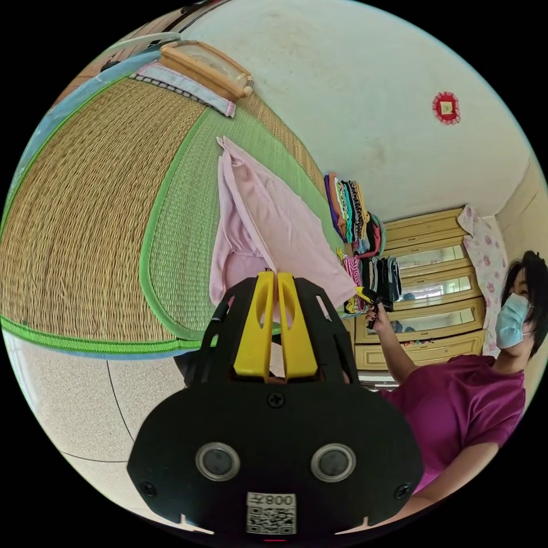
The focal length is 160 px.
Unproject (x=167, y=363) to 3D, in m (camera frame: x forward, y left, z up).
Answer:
(0.711, 0.605, -0.480)

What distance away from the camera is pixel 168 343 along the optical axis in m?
0.22

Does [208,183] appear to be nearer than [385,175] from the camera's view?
Yes

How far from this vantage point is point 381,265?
1.63 m

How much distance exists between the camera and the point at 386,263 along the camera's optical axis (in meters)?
1.60

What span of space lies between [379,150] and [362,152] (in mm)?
165

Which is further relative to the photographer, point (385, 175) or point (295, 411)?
point (385, 175)

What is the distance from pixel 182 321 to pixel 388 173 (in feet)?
6.37

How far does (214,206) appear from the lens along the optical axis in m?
0.34

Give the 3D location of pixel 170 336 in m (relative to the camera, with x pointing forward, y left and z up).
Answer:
(0.222, 0.171, -0.096)

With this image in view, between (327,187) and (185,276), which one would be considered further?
(327,187)

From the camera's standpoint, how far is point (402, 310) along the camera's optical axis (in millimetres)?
1851

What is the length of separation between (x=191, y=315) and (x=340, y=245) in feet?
4.38

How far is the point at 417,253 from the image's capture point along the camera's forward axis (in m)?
1.76

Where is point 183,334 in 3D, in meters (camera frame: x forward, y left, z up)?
(0.237, 0.154, -0.095)

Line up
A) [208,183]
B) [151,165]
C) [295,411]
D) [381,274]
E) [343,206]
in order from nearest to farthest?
[295,411] < [151,165] < [208,183] < [343,206] < [381,274]

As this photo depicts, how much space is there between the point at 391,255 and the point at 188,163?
2568 mm

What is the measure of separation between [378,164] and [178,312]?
1.78 metres

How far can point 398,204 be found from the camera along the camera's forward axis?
5.373ft

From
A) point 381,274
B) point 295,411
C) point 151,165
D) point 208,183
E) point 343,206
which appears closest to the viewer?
point 295,411

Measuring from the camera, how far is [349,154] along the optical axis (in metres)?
1.04

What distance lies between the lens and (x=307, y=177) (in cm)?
93.2

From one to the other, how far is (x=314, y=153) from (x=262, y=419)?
1.53 m
